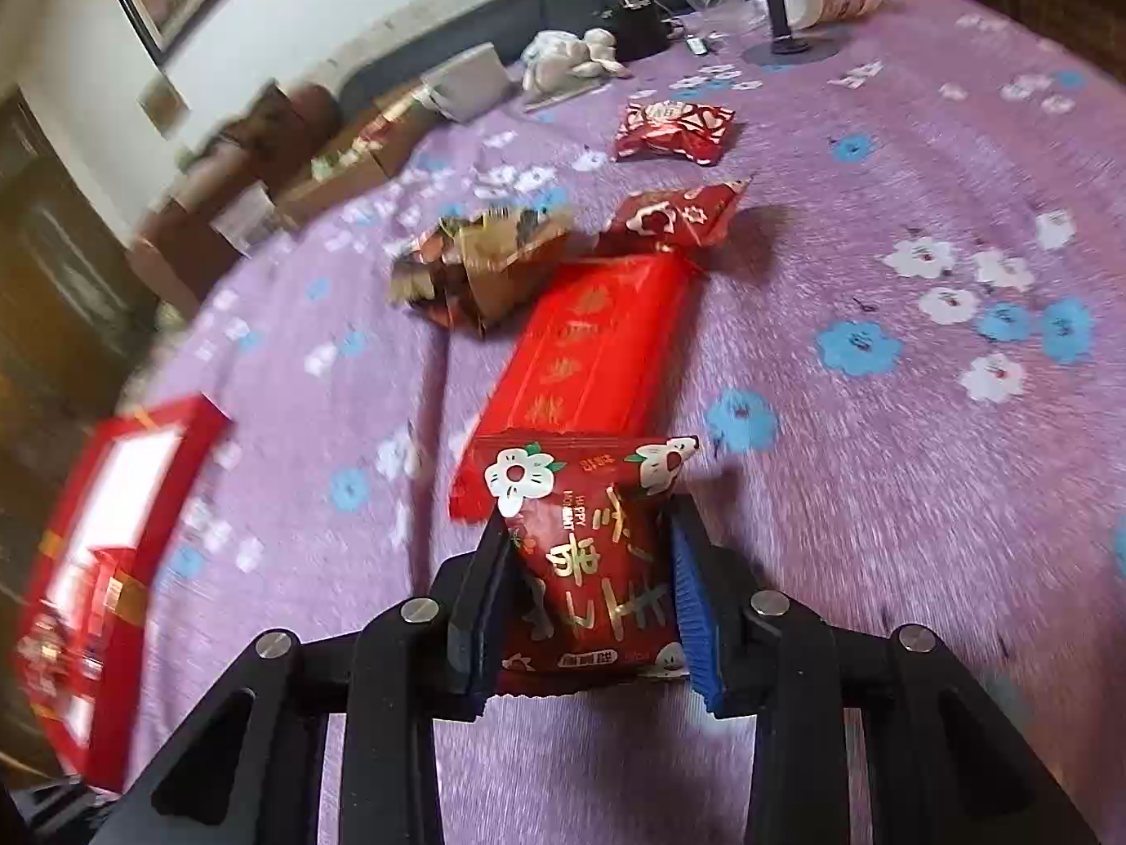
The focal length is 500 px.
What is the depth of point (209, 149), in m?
1.094
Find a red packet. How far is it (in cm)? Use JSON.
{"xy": [576, 502], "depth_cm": 10.2}
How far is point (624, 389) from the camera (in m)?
0.143
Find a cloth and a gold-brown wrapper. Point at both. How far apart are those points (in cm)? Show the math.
Cloth: at (994, 458), depth ~ 9.7 cm
Gold-brown wrapper: at (472, 270), depth ~ 17.7 cm
Difference across the image ~ 15.8 cm
Depth difference = 17.7 - 9.7 = 8.0 cm
Straight-line distance = sqrt(difference across the image**2 + depth difference**2) = sqrt(15.8**2 + 8.0**2) = 17.7 cm
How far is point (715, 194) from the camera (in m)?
0.183
